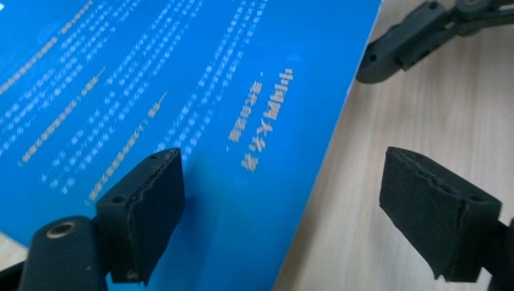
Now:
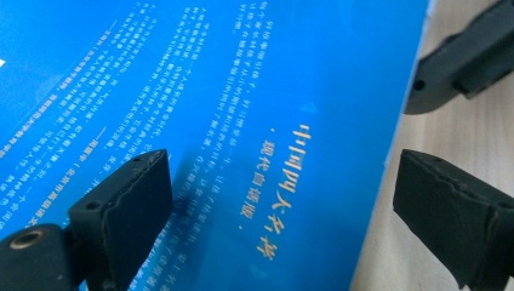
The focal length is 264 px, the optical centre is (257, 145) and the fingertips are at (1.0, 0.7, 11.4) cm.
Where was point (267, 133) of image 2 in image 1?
[256, 76]
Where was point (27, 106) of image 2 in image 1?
[29, 46]
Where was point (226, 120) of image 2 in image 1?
[220, 66]
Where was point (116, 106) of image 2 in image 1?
[115, 49]
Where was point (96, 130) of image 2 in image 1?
[96, 70]
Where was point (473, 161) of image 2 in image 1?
[413, 126]
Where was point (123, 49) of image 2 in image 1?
[122, 1]
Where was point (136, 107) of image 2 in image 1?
[134, 51]
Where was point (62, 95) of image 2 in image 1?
[62, 38]
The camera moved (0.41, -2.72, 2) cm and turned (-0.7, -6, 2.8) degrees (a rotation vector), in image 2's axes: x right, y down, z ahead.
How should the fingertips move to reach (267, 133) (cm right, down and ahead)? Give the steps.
Match in image 1: (256, 76)
Lens distortion: small
With the camera's turn undone = (256, 76) rotated by (0.7, 6, -2.8) degrees = (280, 72)
Disparity in y = 72 − 133 = -61 px
Pixels from centre = 72 − 145 = -73 px
Depth = (focal length × move down − pixels from centre × move ahead) / disparity = (264 × (-2.72) − (-73) × 2) / (-61) = (-718.08 − (-146)) / (-61) = -572.08 / (-61) = 9.4 cm
Right of the camera = (x − centre x) × depth / focal length = (267 − 257) × 9.4 / 264 = 0.4 cm
Down from the camera = (y − centre y) × depth / focal length = (133 − 145) × 9.4 / 264 = -0.4 cm
From the fingertips = (right, down, depth) − fingertips = (0.4, -0.4, 9.4) − (1.0, 0.7, 11.4) = (-0.6, -1.1, -2.0) cm
If I closed now, would that point be between the fingertips? maybe
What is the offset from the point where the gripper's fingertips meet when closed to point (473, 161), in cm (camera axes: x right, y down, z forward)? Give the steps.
Match in image 1: (413, 126)
Lens distortion: small
With the camera's turn undone = (413, 126) rotated by (0.7, 6, -2.8) degrees = (452, 112)
Disparity in y = 112 − 161 = -49 px
Pixels from centre = 112 − 145 = -33 px
Depth = (focal length × move down − pixels from centre × move ahead) / disparity = (264 × (-2.72) − (-33) × 2) / (-49) = (-718.08 − (-66)) / (-49) = -652.08 / (-49) = 13.3 cm
Right of the camera = (x − centre x) × depth / focal length = (473 − 257) × 13.3 / 264 = 10.9 cm
Down from the camera = (y − centre y) × depth / focal length = (161 − 145) × 13.3 / 264 = 0.8 cm
From the fingertips = (right, down, depth) − fingertips = (10.9, 0.8, 13.3) − (1.0, 0.7, 11.4) = (9.9, 0.1, 1.9) cm
If I closed now, would that point be between the fingertips? no
